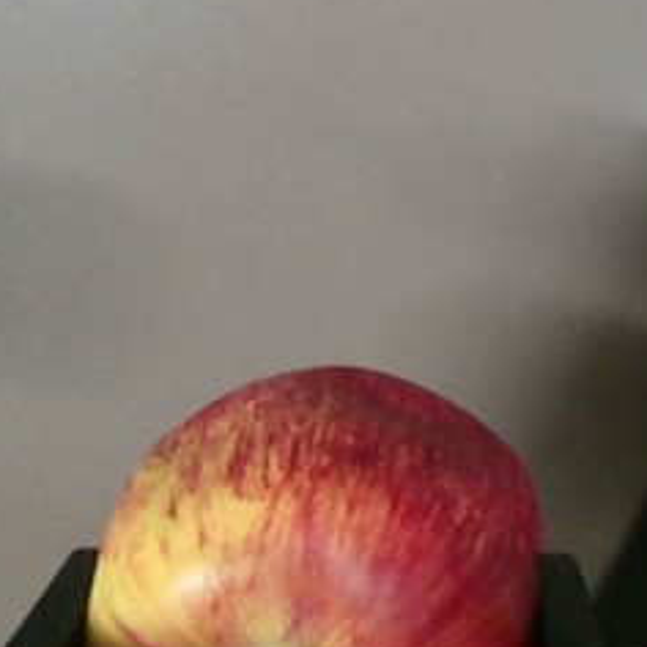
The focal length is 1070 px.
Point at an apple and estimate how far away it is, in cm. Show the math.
Pixel: (313, 607)
Edges: (89, 625), (530, 625)
Span in the image = 530 - 89 = 441 px
Real span ≈ 5.7 cm
Distance from the camera = focal length * real span / span in the image = 1070 * 5.7 / 441 = 13.8 cm
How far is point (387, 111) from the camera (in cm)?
35.2
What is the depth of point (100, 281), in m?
0.361
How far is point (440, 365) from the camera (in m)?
0.367
